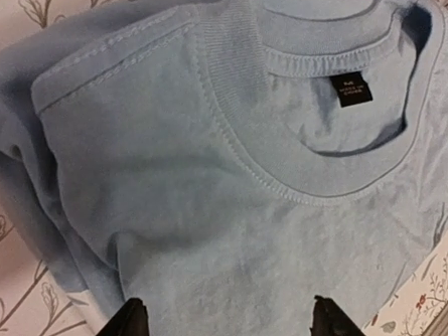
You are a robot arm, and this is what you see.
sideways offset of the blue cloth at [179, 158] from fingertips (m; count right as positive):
-0.017
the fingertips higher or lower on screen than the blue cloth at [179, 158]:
lower
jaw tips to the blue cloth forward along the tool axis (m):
0.038
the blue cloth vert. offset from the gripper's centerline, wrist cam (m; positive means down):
-0.033
